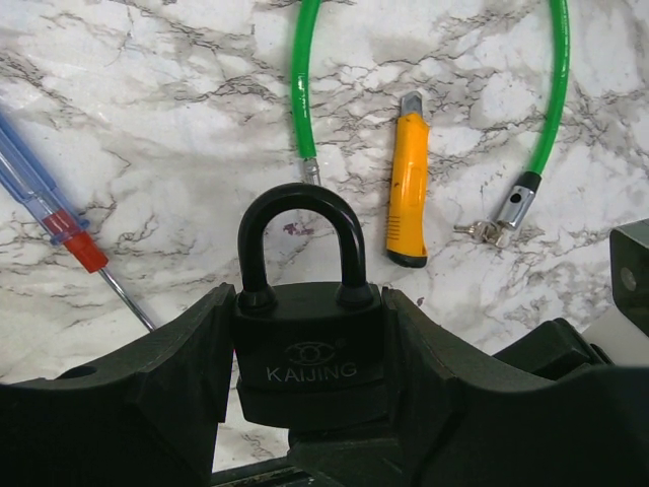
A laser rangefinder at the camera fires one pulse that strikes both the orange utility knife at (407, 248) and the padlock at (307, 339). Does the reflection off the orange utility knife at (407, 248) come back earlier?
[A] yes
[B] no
B
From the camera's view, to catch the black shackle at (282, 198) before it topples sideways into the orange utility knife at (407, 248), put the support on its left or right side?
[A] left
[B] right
B
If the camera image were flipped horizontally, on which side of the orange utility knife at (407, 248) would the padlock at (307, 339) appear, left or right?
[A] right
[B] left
A
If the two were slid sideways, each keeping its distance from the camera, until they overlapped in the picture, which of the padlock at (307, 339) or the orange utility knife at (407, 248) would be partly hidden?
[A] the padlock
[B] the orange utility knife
B
